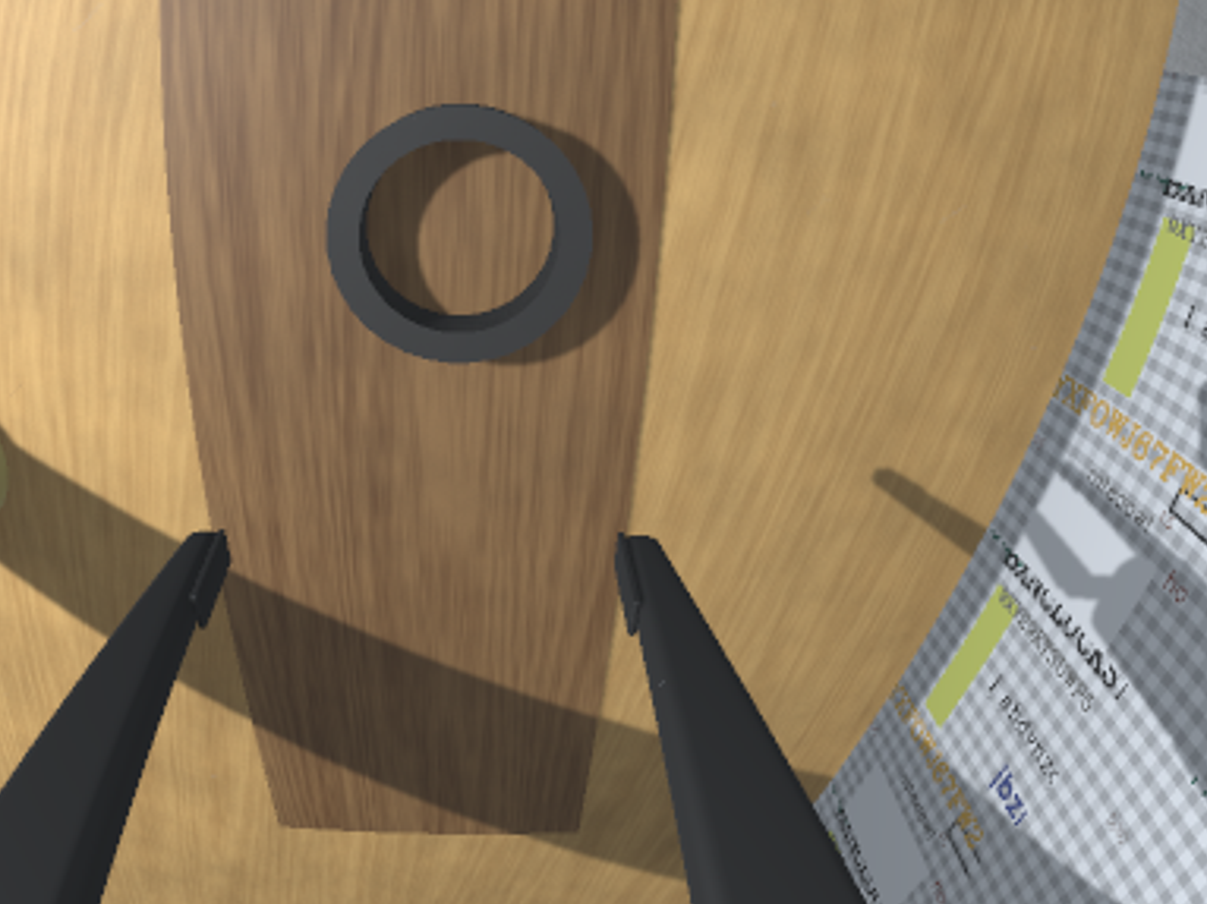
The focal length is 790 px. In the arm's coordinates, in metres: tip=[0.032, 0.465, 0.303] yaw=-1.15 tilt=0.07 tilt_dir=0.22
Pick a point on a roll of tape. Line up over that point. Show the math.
Roll of tape: at (439, 326)
Where the gripper would land: (450, 251)
Gap right in the image ≈ -0.004 m
Gap up in the image ≈ -0.027 m
Image right, in the arm's axes = (cos(yaw), sin(yaw)) = (cos(-1.15), sin(-1.15)) = (0.408, -0.913)
Image up, in the arm's axes = (-sin(yaw), cos(yaw)) = (0.913, 0.408)
Move = gap right · image right + gap up · image up = -0.004 · (0.408, -0.913) + (-0.027) · (0.913, 0.408) = (-0.026, -0.007) m
Goal = tip + move = (0.032, 0.465) + (-0.026, -0.007) = (0.006, 0.458) m
Distance to move = √((-0.026)² + (-0.007)²) = 0.027 m
Already lined up (within 0.02 m)? 0.027 ≥ 0.02, so no
